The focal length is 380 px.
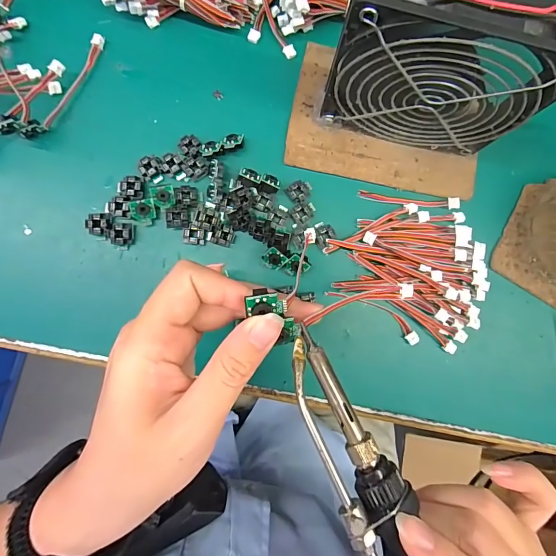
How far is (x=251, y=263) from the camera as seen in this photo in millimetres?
265

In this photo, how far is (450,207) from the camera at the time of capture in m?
0.262

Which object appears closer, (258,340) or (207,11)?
(258,340)

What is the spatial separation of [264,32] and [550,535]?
124.2cm

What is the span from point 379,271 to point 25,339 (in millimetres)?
238

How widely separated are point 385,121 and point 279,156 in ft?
0.256

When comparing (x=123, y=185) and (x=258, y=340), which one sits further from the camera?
(x=123, y=185)

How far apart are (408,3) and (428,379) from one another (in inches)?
9.12

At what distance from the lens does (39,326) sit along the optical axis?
10.53 inches

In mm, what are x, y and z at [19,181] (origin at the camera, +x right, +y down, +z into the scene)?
(-174, -68, 267)

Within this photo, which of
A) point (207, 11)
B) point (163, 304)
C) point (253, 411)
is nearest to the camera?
point (163, 304)

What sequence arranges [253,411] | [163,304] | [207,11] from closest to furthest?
[163,304] → [207,11] → [253,411]

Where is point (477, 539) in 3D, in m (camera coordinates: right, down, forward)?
(0.084, 0.107, 0.162)

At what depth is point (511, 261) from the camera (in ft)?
0.875

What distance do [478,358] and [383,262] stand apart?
10.0cm

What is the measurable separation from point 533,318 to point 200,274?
0.817 ft

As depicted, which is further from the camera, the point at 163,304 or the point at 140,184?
the point at 140,184

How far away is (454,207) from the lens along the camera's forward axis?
26.1 cm

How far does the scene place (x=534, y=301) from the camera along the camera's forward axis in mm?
267

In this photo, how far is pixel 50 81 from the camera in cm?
25.6

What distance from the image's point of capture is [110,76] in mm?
266

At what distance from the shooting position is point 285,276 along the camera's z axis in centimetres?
26.4

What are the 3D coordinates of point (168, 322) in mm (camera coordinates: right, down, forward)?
(-44, 17, 161)
